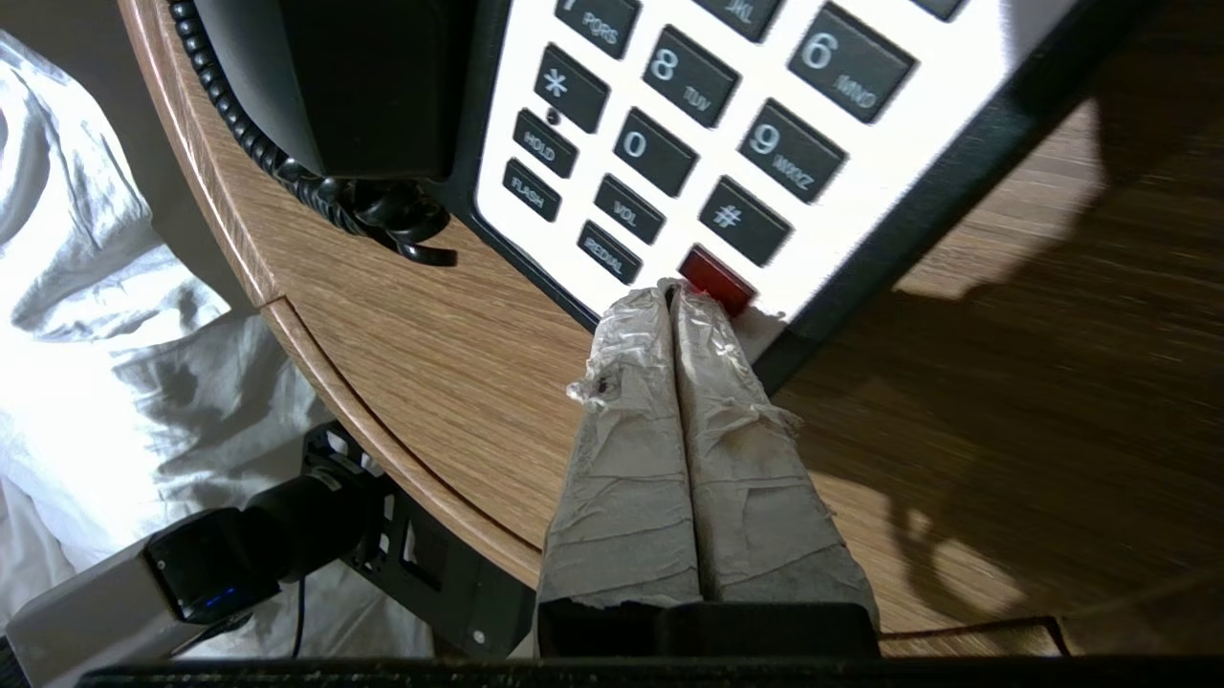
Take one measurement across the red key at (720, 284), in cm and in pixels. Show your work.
Actual size ≈ 1.4 cm
Endpoints: (687, 257), (748, 307)
Size in the image = √((748 - 687)² + (307 - 257)²) = 79 px
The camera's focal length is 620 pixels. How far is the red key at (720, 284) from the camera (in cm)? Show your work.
Depth = focal length × actual size / size in the image = 620 × 1.4 / 79 = 11.0 cm
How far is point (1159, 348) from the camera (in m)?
0.10
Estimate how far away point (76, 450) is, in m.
0.56
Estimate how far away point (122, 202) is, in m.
0.47
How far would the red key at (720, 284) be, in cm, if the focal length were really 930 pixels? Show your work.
Depth = focal length × actual size / size in the image = 930 × 1.4 / 79 = 16.5 cm
